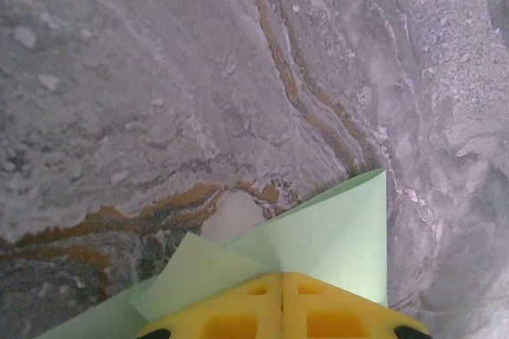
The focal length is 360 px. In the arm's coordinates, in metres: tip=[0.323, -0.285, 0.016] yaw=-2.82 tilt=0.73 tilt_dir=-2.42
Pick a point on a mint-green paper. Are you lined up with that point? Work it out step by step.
Mint-green paper: pixel (328, 239)
Going straight down, the gripper lands at: (275, 288)
Offset right in the picture ~ 0.018 m
Offset up in the picture ~ 0.010 m
Picture right, in the arm's axes = (cos(yaw), sin(yaw)) = (cos(-2.82), sin(-2.82)) = (-0.949, -0.316)
Picture up, in the arm's axes = (-sin(yaw), cos(yaw)) = (0.316, -0.949)
Move = offset right * picture right + offset up * picture up = 0.018 * (-0.949, -0.316) + 0.010 * (0.316, -0.949) = (-0.014, -0.015) m
Goal = tip + move = (0.323, -0.285) + (-0.014, -0.015) = (0.309, -0.300) m
Distance to move = sqrt((-0.014)**2 + (-0.015)**2) = 0.021 m
Lined up (within 0.02 m)? 0.021 >= 0.02, so no
